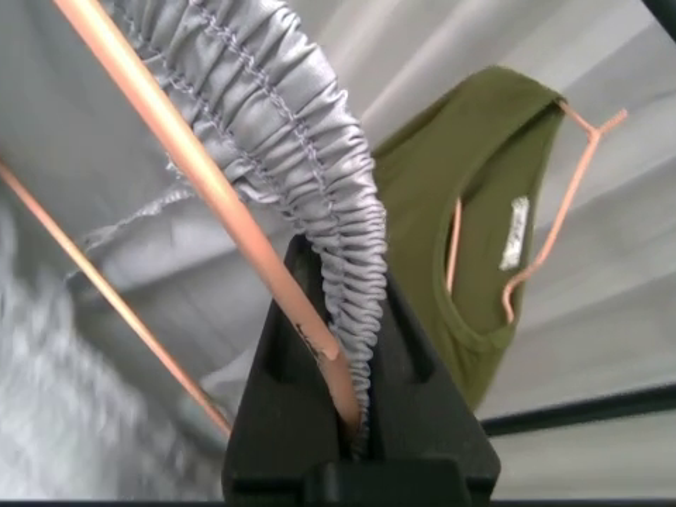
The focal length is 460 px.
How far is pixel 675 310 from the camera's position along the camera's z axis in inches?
35.80

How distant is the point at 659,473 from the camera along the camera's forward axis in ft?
3.26

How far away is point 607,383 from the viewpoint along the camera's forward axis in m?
1.03

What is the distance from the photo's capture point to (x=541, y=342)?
109.5 cm

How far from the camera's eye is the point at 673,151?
2.711 ft

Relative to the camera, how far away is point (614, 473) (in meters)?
1.05

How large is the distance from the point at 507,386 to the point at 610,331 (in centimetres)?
29.7

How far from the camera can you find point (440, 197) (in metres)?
0.46

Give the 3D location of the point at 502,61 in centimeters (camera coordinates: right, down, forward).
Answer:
(33.3, -39.4, 96.1)

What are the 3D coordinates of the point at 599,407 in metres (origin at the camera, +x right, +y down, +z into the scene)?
(0.260, 0.155, 0.478)

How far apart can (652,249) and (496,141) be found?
0.64 meters

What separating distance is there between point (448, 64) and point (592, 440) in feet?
3.01

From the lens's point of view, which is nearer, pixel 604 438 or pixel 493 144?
pixel 493 144

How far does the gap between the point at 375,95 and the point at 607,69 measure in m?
0.51

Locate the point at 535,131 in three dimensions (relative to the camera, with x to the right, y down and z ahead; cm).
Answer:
(17.7, -11.0, 42.6)

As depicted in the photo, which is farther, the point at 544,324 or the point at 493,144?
the point at 544,324

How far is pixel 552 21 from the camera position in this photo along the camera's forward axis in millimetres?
885

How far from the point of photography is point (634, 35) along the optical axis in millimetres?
810

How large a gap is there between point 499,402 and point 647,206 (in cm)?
59.6

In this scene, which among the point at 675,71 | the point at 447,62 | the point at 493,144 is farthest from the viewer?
the point at 447,62

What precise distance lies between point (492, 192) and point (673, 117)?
0.59 meters

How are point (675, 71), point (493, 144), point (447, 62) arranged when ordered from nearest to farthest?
point (493, 144)
point (675, 71)
point (447, 62)

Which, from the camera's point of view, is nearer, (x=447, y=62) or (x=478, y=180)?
(x=478, y=180)
